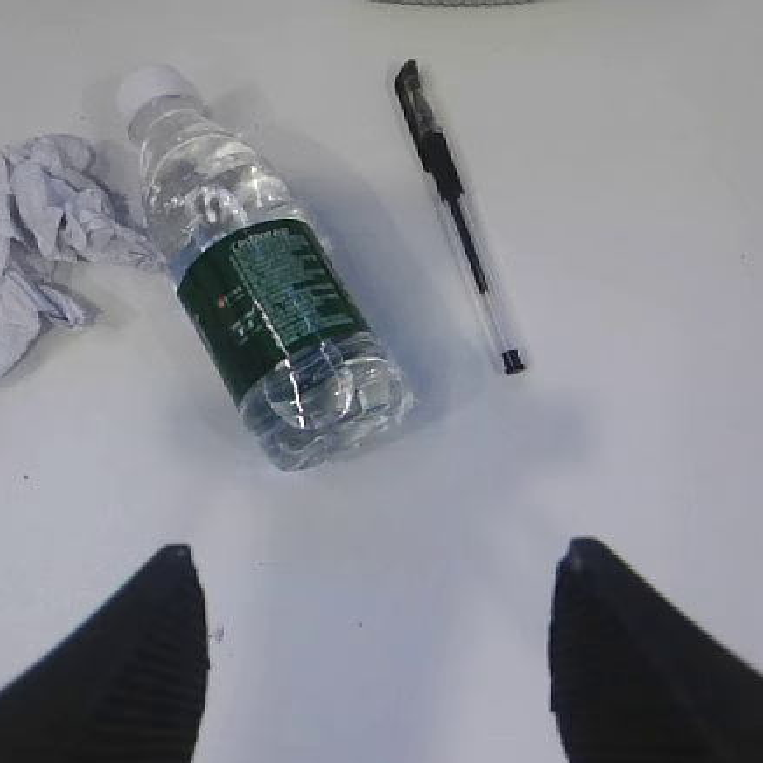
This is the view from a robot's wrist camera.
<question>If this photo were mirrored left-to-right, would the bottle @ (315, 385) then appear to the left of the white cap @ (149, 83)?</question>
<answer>yes</answer>
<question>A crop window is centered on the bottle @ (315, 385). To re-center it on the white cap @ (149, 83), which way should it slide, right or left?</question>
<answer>left</answer>
